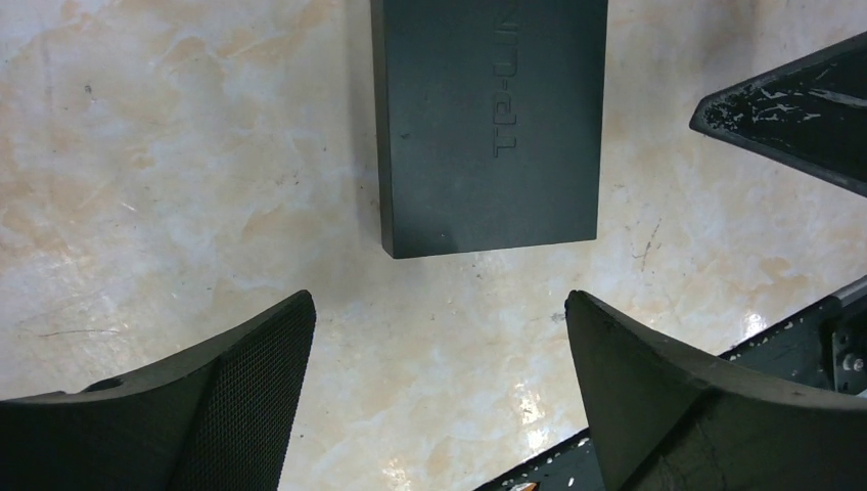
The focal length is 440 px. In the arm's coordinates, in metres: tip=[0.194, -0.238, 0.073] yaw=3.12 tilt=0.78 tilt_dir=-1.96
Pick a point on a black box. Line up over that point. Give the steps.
Black box: pixel (489, 65)
Where the gripper would land: (396, 266)
Gap right in the picture ≈ 0.033 m
Gap up in the picture ≈ 0.087 m
Picture right, in the arm's axes = (cos(yaw), sin(yaw)) = (cos(3.12), sin(3.12)) = (-1.000, 0.022)
Picture up, in the arm's axes = (-sin(yaw), cos(yaw)) = (-0.022, -1.000)
Move = gap right × picture right + gap up × picture up = 0.033 × (-1.000, 0.022) + 0.087 × (-0.022, -1.000) = (-0.035, -0.086) m
New position = tip + move = (0.194, -0.238) + (-0.035, -0.086) = (0.159, -0.324) m
Distance to move = √((-0.035)² + (-0.086)²) = 0.093 m
Lined up before the move (within 0.02 m)? 0.093 ≥ 0.02, so no
